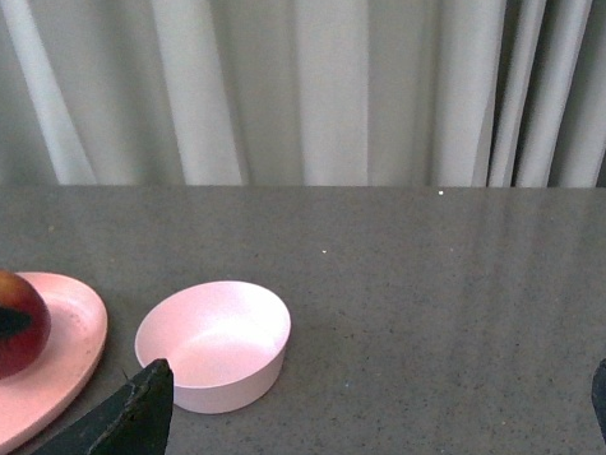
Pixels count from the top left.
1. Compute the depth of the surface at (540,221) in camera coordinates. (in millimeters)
~619 millimeters
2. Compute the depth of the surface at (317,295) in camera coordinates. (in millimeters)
~508 millimeters
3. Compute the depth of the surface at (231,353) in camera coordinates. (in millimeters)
~436 millimeters
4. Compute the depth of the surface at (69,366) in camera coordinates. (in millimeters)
~430 millimeters
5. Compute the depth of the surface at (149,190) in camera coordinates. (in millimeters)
~750 millimeters
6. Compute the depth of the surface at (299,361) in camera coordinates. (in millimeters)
~428 millimeters
